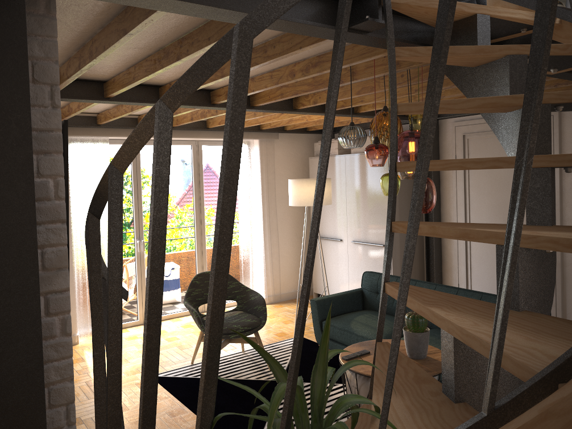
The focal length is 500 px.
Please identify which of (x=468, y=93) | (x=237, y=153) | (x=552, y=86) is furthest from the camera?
(x=552, y=86)

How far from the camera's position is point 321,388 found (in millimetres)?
1216

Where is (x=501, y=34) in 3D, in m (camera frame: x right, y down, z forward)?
(1.10, -0.92, 2.53)

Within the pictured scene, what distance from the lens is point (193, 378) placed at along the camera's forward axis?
14.8 ft

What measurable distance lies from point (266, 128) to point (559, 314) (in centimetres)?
393

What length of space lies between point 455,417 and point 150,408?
78 centimetres

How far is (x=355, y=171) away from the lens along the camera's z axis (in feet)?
20.6

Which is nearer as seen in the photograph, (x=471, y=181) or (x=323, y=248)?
(x=471, y=181)

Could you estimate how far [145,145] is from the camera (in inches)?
241

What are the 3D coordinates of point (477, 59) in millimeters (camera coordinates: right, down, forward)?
(794, -641, 2058)

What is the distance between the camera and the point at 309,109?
15.9 feet

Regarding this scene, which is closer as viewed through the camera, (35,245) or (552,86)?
(35,245)

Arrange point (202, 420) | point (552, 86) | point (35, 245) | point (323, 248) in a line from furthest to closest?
point (323, 248), point (552, 86), point (35, 245), point (202, 420)

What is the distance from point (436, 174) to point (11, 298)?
5200 mm

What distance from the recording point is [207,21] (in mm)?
2356

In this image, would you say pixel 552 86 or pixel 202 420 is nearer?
pixel 202 420

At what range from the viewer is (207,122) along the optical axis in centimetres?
617

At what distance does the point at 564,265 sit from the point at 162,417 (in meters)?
3.88

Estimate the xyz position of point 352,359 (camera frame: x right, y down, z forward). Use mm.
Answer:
(414, 895, 3162)

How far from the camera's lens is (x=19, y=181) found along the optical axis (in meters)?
1.40

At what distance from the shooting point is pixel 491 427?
0.98 meters

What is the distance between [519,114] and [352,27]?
75 centimetres

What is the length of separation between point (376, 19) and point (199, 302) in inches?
137
